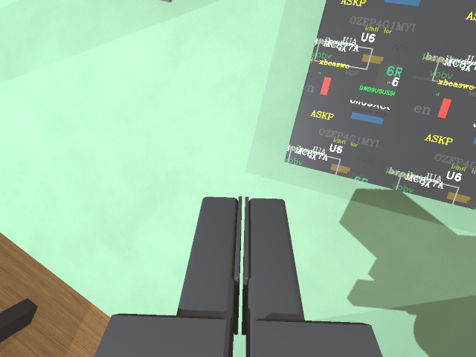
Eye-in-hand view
Which sits in front relative to the camera, the book at <393, 97> or the point at <68, 192>? the book at <393, 97>
Tell me how much more distant the point at <6, 32> is than the point at <467, 314>. 6.4 centimetres
How far does the camera sit from the point at <81, 133>? 23.1 centimetres
How far apart, point to point, are the book at <393, 97> and the point at <355, 137>? 2.9 centimetres
Which one is closer to the lens, the point at <355, 137> or the point at <146, 213>, in this image? the point at <355, 137>
What depth does the camera see the point at <367, 199> at? 18.2 centimetres
